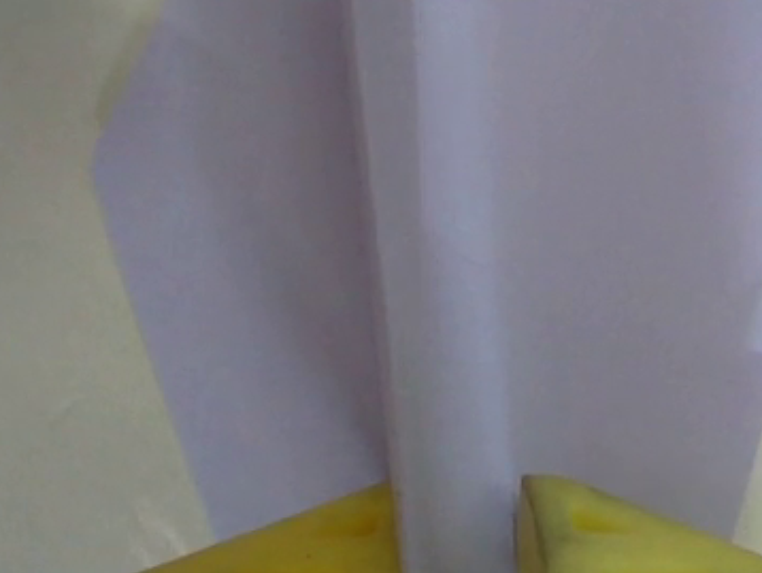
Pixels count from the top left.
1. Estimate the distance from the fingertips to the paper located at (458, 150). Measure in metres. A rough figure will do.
0.05 metres in a straight line.
